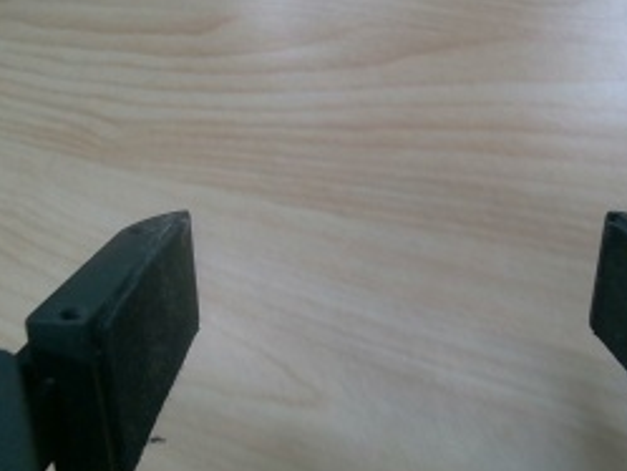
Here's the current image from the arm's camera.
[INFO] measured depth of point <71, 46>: 0.236 m
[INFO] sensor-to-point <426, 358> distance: 0.124 m
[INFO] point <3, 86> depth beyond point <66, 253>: 0.068 m
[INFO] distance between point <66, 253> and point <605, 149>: 0.154 m
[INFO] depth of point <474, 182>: 0.149 m
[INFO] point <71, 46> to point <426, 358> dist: 0.202 m
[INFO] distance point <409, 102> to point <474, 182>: 0.039 m
